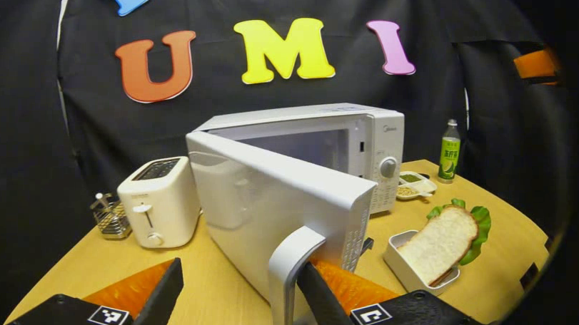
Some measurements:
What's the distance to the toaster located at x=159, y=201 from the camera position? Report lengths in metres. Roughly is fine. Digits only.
0.35
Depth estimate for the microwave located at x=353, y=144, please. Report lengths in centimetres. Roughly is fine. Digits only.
44
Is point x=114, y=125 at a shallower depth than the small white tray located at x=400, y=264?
no
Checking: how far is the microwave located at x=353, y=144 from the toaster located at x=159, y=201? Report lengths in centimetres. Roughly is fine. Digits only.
38
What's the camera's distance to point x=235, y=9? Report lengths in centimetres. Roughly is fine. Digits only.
64
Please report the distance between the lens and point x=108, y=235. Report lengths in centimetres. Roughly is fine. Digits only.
38
